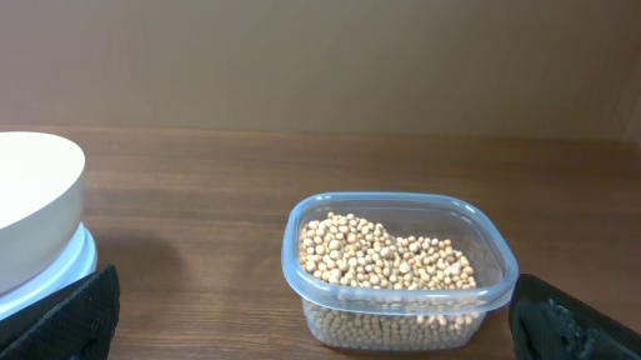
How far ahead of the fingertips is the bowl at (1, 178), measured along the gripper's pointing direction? 9.3 in from the fingertips.
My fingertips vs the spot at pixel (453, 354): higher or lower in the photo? In the photo, the fingertips appear higher than the spot at pixel (453, 354).
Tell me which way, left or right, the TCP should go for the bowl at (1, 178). For the bowl at (1, 178), it's left.
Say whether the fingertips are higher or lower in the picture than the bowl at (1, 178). In the picture, the fingertips appear lower than the bowl at (1, 178).
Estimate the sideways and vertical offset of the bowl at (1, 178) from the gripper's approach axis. It's 11.0 in to the left and 4.1 in down in the gripper's frame.
